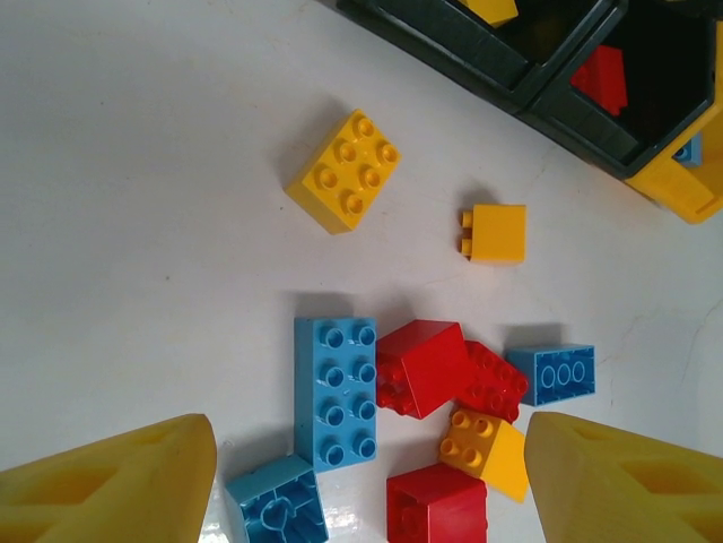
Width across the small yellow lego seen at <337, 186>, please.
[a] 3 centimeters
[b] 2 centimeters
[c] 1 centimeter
[a]
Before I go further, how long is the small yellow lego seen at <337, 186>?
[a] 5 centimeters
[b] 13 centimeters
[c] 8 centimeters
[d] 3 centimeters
[a]
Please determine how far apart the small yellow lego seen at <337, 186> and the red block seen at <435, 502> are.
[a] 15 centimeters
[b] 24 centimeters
[a]
